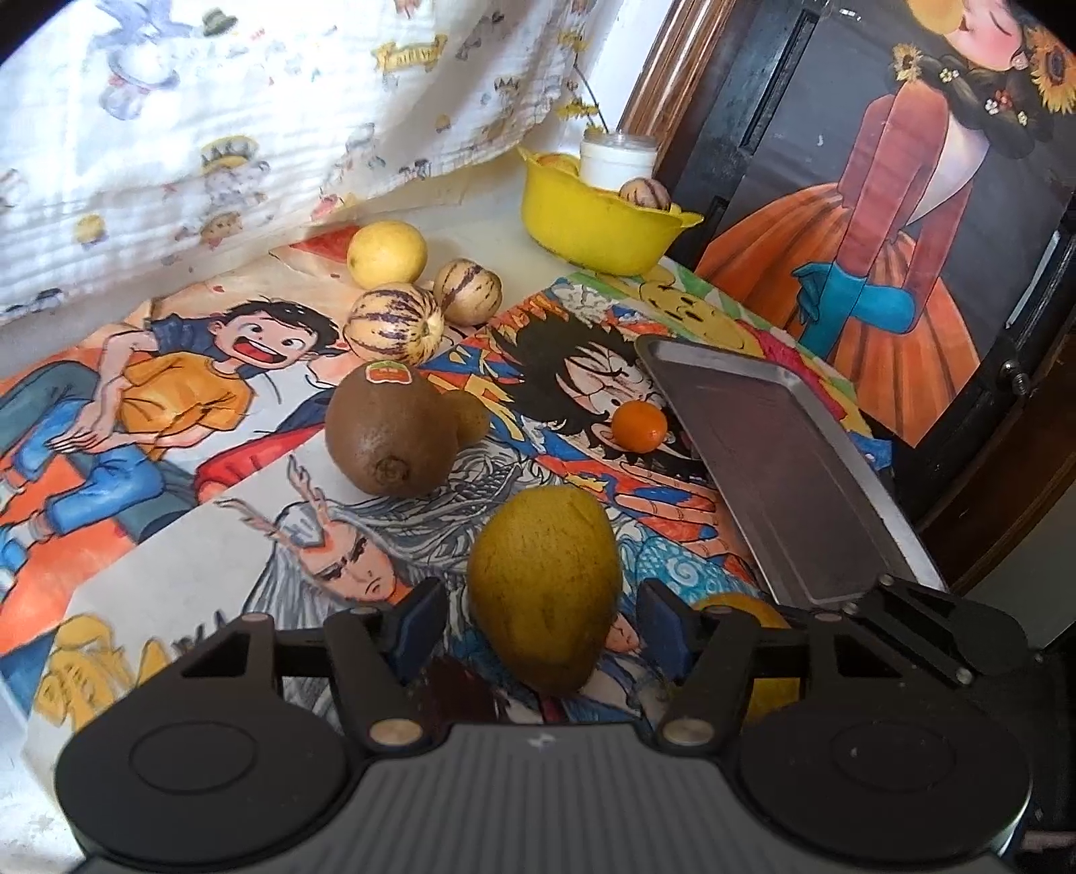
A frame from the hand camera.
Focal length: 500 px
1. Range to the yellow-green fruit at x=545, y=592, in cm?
14.7
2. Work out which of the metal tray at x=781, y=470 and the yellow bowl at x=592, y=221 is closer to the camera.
metal tray
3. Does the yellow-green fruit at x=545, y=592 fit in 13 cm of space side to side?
yes
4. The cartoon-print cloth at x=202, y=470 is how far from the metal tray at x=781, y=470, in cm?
36.6
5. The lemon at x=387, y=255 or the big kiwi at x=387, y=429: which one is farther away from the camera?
lemon
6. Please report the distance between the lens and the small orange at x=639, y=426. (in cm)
28.8
